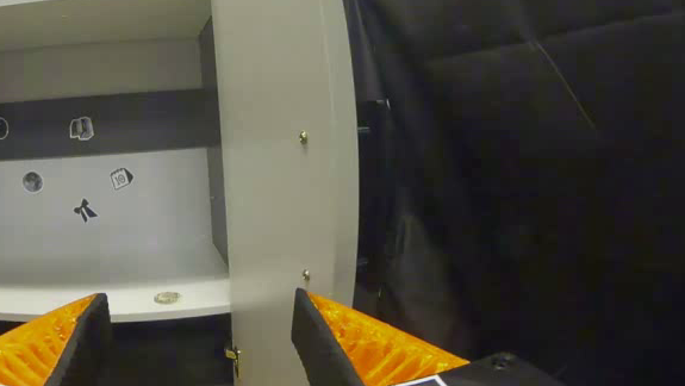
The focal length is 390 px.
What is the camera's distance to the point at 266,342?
32.0 centimetres

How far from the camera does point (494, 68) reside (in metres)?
0.663

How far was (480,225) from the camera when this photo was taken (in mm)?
831

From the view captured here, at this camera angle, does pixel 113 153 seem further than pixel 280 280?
Yes

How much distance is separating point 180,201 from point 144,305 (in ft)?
0.884

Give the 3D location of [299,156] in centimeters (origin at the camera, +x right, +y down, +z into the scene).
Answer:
(-2.4, -2.3, 21.8)

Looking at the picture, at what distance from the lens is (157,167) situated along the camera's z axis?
59.4cm

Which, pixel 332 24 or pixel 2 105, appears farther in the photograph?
pixel 2 105

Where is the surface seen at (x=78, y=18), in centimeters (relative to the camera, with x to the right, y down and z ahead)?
(-30.9, -24.3, 34.0)

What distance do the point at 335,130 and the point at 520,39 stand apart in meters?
0.579

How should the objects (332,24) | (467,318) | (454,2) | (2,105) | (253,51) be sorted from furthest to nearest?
(467,318) > (454,2) > (2,105) > (253,51) > (332,24)

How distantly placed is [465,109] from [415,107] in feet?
0.646

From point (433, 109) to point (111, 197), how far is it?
0.729 m

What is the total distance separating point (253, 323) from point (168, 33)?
492 millimetres

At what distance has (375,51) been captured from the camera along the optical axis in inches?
41.88

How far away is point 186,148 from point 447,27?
2.020 ft

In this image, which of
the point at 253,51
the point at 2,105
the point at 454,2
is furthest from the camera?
the point at 454,2

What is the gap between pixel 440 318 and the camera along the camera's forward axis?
100.3cm

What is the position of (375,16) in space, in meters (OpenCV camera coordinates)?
(0.132, -0.558, 1.008)

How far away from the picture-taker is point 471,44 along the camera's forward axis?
0.703 metres

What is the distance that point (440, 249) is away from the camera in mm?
1002

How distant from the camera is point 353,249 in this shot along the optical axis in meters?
0.202

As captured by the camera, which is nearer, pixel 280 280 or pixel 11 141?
pixel 280 280
